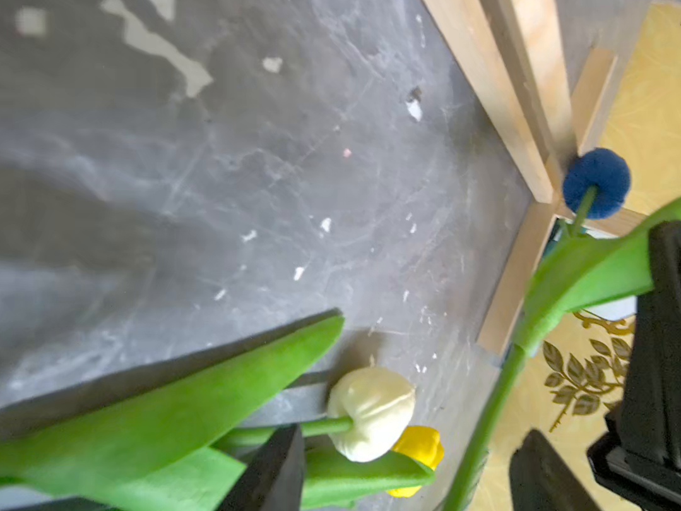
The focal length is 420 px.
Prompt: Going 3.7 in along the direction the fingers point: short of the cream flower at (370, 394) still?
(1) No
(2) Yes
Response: 1

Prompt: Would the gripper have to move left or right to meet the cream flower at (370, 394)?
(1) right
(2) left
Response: 2

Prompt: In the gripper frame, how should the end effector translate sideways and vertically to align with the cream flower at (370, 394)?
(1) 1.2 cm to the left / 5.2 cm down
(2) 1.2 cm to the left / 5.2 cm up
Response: 1

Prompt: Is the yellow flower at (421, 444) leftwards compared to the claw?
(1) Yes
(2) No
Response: 2

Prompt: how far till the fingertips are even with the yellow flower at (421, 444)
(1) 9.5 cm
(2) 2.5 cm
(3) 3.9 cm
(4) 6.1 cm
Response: 1

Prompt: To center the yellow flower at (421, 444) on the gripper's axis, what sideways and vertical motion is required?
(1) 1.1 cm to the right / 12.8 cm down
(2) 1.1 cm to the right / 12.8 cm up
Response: 1

